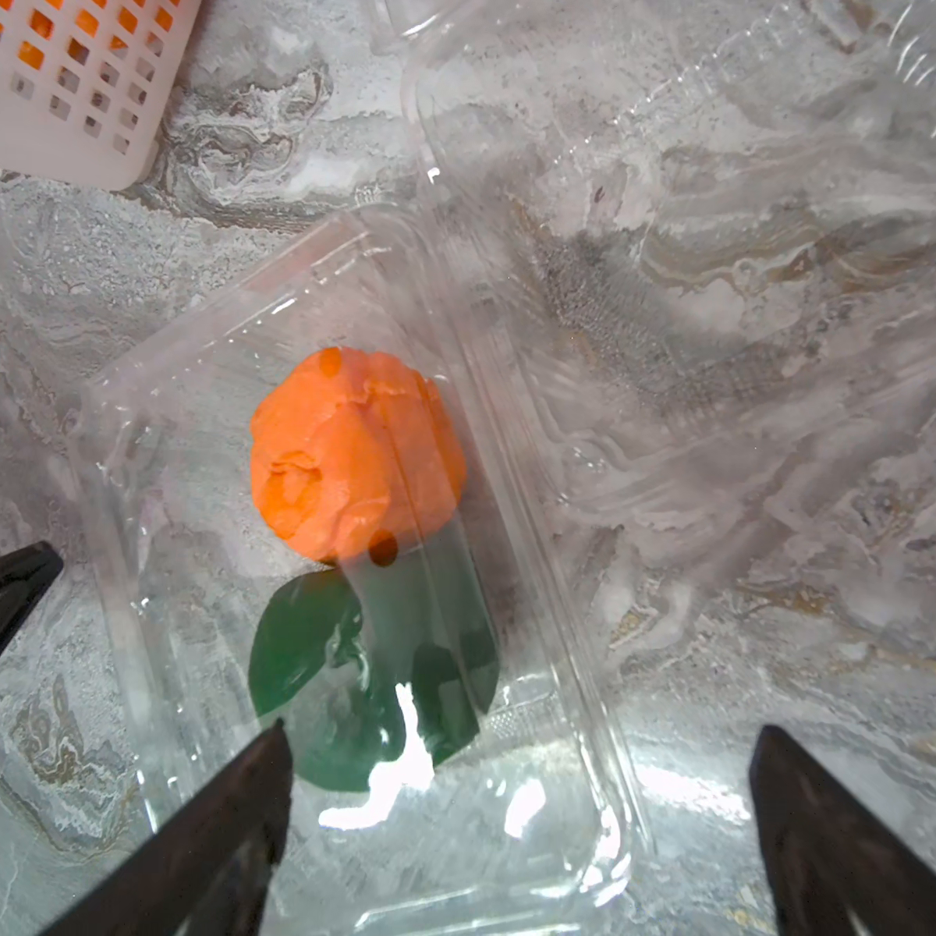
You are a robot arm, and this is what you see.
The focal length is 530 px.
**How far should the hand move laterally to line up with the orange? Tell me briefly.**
Looks like 43 millimeters to the left.

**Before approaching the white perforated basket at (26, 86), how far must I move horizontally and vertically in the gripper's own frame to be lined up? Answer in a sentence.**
Go 182 millimeters to the left and 116 millimeters up.

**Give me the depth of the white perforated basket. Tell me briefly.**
194 millimeters from the camera.

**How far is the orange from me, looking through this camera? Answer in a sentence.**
It's 143 millimeters away.

